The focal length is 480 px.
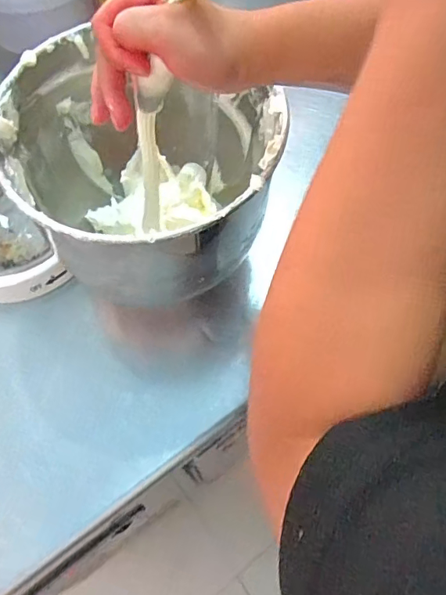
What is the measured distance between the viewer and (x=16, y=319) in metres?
0.524

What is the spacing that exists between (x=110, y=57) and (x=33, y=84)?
16.1 centimetres

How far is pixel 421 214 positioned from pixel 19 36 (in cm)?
70.6

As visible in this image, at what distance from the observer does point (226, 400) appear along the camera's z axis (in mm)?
507

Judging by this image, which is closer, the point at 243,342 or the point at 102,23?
the point at 102,23

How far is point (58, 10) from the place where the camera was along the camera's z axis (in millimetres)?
621

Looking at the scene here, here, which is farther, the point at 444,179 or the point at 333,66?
the point at 333,66

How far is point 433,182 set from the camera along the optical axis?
0.152 m

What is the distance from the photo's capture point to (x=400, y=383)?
0.157m

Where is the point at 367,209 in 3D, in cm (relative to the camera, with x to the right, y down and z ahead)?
(4.9, -3.0, 15.9)

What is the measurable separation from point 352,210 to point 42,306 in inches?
17.15

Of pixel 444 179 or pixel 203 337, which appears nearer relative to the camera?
pixel 444 179

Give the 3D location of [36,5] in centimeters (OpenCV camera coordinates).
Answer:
(-25.2, -39.6, 60.8)

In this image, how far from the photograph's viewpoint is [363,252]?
0.527 feet

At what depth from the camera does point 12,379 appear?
0.511 metres

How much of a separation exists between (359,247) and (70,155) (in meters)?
0.398

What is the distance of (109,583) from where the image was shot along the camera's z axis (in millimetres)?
1303

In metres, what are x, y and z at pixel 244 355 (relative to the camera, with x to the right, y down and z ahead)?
(0.023, 0.058, 0.519)

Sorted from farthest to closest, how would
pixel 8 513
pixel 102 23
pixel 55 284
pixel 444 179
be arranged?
pixel 55 284 → pixel 8 513 → pixel 102 23 → pixel 444 179

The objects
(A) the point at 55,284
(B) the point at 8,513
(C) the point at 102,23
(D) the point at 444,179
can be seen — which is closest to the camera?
(D) the point at 444,179

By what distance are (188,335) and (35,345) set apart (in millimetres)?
164

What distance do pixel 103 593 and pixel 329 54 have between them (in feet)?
4.583

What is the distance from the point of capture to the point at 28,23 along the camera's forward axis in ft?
2.070
